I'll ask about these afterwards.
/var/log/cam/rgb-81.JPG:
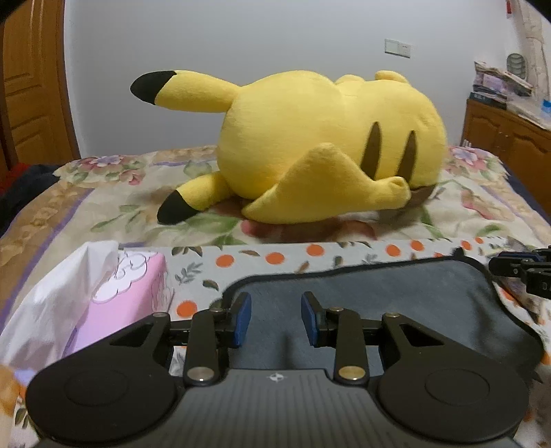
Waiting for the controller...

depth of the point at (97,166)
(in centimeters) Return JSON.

{"answer_cm": 53}

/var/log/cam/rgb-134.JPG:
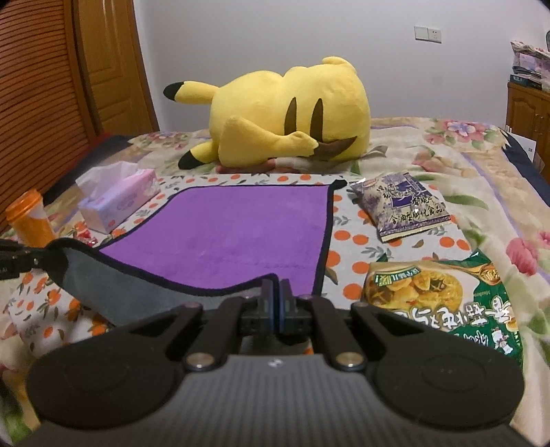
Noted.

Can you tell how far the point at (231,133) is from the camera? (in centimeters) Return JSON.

{"answer_cm": 47}

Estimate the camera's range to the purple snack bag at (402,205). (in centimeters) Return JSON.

{"answer_cm": 30}

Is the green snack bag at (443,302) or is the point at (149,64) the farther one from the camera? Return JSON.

{"answer": "point at (149,64)"}

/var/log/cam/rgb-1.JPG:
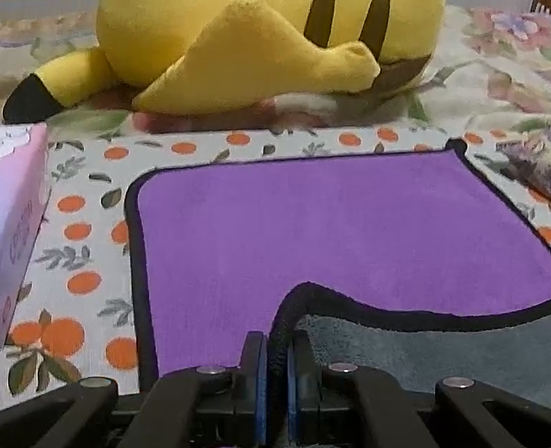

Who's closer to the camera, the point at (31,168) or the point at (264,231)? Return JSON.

{"answer": "point at (31,168)"}

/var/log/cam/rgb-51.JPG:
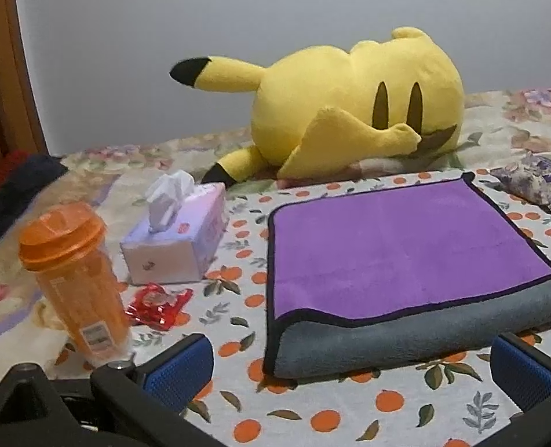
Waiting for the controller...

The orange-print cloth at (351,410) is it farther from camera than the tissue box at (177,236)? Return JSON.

{"answer": false}

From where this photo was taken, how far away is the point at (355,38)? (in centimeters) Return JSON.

{"answer_cm": 162}

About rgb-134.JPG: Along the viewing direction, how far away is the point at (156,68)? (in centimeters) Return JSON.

{"answer_cm": 152}

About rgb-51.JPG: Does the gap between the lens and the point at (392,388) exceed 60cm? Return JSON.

{"answer": false}

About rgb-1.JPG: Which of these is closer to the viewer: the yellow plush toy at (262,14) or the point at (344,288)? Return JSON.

{"answer": "point at (344,288)"}

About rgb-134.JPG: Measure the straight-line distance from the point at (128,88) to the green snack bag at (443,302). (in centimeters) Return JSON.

{"answer_cm": 201}

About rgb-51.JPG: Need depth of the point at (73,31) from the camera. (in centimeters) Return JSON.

{"answer_cm": 162}

